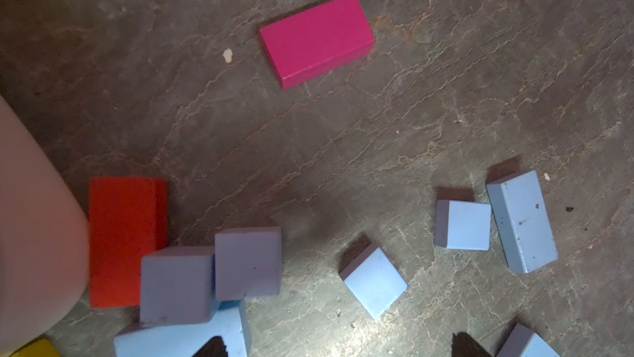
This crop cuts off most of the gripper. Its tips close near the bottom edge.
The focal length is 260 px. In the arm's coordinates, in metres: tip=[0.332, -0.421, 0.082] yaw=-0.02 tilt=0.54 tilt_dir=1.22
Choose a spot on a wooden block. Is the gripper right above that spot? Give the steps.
Wooden block: pixel (176, 288)
Spot straight below the gripper: (319, 292)
Error right in the picture ≈ -0.069 m
Error up in the picture ≈ 0.014 m
Picture right, in the arm's axes = (cos(yaw), sin(yaw)) = (cos(-0.02), sin(-0.02)) = (1.000, -0.020)
Picture up, in the arm's axes = (-sin(yaw), cos(yaw)) = (0.020, 1.000)
Move = error right × picture right + error up × picture up = -0.069 × (1.000, -0.020) + 0.014 × (0.020, 1.000) = (-0.069, 0.015) m
Target = tip + move = (0.332, -0.421) + (-0.069, 0.015) = (0.263, -0.406) m
Length of the move = √((-0.069)² + 0.015²) = 0.071 m
Lined up (within 0.02 m)? 0.071 ≥ 0.02, so no
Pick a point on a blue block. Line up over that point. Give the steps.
Blue block: pixel (515, 192)
Spot straight below the gripper: (319, 292)
Error right in the picture ≈ 0.128 m
Error up in the picture ≈ 0.059 m
Picture right, in the arm's axes = (cos(yaw), sin(yaw)) = (cos(-0.02), sin(-0.02)) = (1.000, -0.020)
Picture up, in the arm's axes = (-sin(yaw), cos(yaw)) = (0.020, 1.000)
Move = error right × picture right + error up × picture up = 0.128 × (1.000, -0.020) + 0.059 × (0.020, 1.000) = (0.129, 0.056) m
Target = tip + move = (0.332, -0.421) + (0.129, 0.056) = (0.461, -0.365) m
Length of the move = √(0.129² + 0.056²) = 0.141 m
Lined up already (within 0.02 m)? 0.141 ≥ 0.02, so no
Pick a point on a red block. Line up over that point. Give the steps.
Red block: pixel (320, 38)
Spot straight below the gripper: (319, 292)
Error right in the picture ≈ -0.001 m
Error up in the picture ≈ 0.138 m
Picture right, in the arm's axes = (cos(yaw), sin(yaw)) = (cos(-0.02), sin(-0.02)) = (1.000, -0.020)
Picture up, in the arm's axes = (-sin(yaw), cos(yaw)) = (0.020, 1.000)
Move = error right × picture right + error up × picture up = -0.001 × (1.000, -0.020) + 0.138 × (0.020, 1.000) = (0.002, 0.138) m
Target = tip + move = (0.332, -0.421) + (0.002, 0.138) = (0.334, -0.283) m
Length of the move = √(0.002² + 0.138²) = 0.138 m
Lined up already (within 0.02 m)? 0.138 ≥ 0.02, so no
